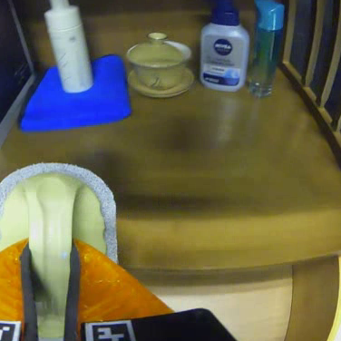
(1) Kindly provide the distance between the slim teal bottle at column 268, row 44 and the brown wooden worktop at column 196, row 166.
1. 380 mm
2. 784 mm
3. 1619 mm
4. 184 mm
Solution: 4
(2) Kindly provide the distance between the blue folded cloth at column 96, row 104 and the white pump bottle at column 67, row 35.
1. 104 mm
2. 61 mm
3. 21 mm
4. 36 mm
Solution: 1
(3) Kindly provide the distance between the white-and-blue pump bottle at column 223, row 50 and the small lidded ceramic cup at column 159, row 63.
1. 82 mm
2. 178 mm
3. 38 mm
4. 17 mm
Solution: 1
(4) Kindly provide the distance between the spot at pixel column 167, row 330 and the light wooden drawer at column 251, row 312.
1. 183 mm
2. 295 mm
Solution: 2
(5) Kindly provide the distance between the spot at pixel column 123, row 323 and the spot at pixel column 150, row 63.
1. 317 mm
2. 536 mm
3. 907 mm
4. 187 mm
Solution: 1
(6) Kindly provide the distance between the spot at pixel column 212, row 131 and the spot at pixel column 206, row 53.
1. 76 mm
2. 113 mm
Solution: 2
